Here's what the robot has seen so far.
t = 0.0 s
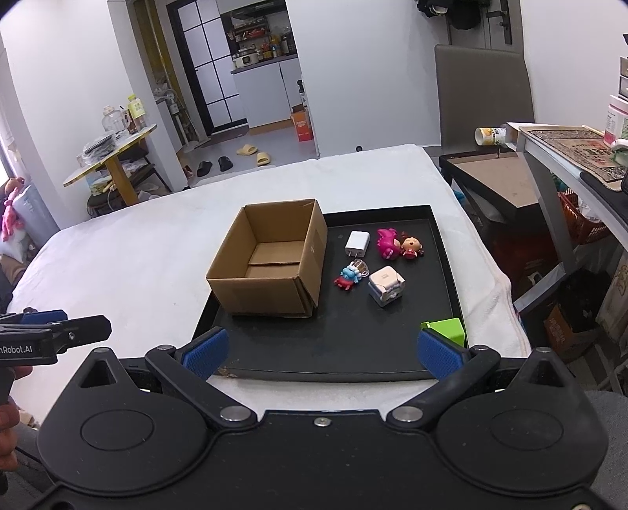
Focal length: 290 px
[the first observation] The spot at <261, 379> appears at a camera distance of 40.6 cm.
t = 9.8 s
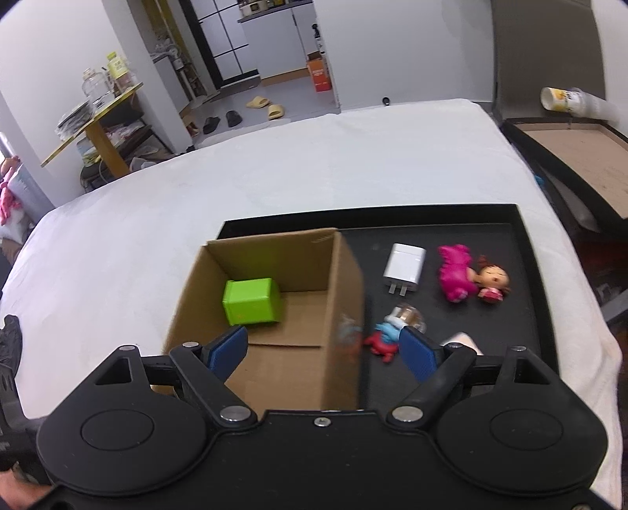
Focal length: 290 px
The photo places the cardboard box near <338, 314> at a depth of 22.6 cm.
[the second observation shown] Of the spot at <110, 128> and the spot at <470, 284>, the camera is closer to the spot at <470, 284>.
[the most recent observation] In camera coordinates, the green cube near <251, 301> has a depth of 29.8 cm.
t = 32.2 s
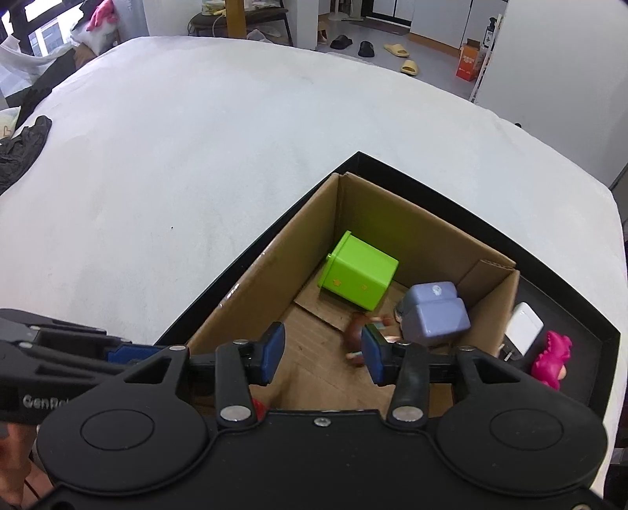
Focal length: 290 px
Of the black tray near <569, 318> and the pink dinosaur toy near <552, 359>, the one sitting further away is the black tray.
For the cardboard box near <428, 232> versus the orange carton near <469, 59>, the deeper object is the orange carton.
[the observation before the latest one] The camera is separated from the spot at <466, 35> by 106.2 cm.
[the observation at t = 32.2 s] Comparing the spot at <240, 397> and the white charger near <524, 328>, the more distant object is the white charger near <524, 328>.
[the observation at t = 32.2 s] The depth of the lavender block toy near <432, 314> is 20.9 cm.
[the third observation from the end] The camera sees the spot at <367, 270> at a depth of 50.9 cm.
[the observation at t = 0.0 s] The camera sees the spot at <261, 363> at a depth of 42.3 cm.
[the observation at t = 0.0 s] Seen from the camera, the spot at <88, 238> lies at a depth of 95.0 cm.
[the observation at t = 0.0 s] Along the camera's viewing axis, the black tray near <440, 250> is 50.3 cm out.
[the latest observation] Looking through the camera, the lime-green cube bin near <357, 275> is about 22.3 cm away.
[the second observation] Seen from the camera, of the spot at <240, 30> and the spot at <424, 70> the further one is the spot at <240, 30>.
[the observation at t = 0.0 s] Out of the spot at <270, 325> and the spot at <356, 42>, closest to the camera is the spot at <270, 325>.
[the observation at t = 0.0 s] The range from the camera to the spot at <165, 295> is 58.1 cm.
